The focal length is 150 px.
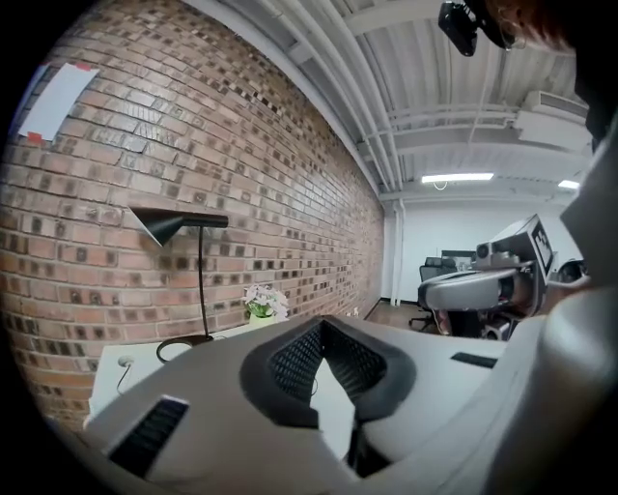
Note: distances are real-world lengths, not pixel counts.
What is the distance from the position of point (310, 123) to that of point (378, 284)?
3.07 m

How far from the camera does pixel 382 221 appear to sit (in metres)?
3.32

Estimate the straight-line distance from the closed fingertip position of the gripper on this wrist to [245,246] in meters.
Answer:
0.60

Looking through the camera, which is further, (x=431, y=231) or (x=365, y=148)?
(x=431, y=231)

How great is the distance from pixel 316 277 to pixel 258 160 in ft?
2.75

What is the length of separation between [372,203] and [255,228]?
2277 millimetres

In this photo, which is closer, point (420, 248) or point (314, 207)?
point (314, 207)

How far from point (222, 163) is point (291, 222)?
18.47 inches

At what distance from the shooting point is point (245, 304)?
54.4 cm

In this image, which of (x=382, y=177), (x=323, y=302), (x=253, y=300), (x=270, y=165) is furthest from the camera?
(x=382, y=177)

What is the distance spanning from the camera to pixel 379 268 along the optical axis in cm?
307.8

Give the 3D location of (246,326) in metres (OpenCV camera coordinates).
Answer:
(-0.330, 0.381, 0.570)

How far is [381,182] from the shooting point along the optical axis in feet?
10.07

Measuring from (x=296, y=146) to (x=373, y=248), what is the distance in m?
2.10

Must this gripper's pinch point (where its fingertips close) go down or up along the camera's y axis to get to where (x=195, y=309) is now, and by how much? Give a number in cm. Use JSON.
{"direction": "down", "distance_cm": 19.9}

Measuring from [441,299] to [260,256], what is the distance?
69.5cm

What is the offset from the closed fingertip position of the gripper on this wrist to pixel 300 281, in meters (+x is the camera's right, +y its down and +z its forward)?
(-0.129, 0.202, 0.813)

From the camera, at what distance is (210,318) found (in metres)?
0.47

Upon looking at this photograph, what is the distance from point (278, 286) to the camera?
0.77 metres

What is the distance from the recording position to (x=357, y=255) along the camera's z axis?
1.82 m

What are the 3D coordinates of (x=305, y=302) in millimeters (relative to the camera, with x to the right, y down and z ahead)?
(-95, 411, 961)

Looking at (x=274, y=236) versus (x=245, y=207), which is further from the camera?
(x=274, y=236)

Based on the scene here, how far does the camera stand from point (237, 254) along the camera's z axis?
575 mm

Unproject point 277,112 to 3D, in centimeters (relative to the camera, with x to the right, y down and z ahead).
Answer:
(-25.3, -78.4, 69.0)

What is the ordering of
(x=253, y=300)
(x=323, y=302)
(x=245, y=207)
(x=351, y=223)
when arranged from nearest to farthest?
(x=253, y=300), (x=245, y=207), (x=323, y=302), (x=351, y=223)

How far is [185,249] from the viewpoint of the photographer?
406mm

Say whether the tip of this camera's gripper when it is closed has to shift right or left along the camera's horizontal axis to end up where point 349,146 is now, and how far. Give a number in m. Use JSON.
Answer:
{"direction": "right", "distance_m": 0.350}
